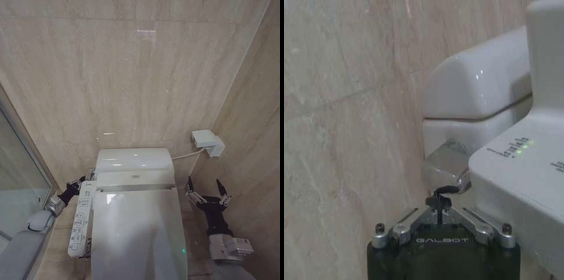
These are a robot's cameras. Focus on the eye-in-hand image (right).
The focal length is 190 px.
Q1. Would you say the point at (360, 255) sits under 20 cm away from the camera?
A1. no

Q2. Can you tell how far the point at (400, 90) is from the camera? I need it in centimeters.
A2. 33.5 cm

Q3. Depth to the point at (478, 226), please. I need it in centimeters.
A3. 13.5 cm

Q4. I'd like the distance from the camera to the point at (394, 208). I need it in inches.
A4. 12.9 in

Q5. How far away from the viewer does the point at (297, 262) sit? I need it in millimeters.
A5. 264 mm

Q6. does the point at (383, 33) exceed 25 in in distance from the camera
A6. no

